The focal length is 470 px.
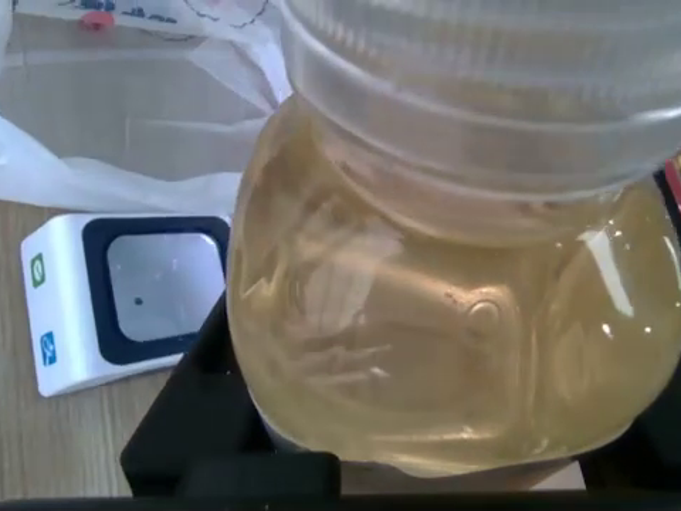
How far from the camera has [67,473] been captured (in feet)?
0.823

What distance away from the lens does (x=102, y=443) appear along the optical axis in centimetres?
26.5

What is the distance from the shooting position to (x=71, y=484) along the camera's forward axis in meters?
0.250

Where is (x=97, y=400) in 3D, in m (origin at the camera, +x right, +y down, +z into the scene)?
(-0.141, 0.085, 0.270)

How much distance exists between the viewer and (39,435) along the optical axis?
0.248m

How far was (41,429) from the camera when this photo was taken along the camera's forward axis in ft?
0.817

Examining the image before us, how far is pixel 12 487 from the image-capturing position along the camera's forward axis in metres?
0.234

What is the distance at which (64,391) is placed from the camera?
251mm

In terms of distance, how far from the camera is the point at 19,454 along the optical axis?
0.239 meters

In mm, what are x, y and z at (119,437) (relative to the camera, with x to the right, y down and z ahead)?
(-129, 107, 271)

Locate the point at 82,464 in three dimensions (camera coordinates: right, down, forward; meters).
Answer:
(-0.142, 0.115, 0.257)

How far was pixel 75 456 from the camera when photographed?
0.255m
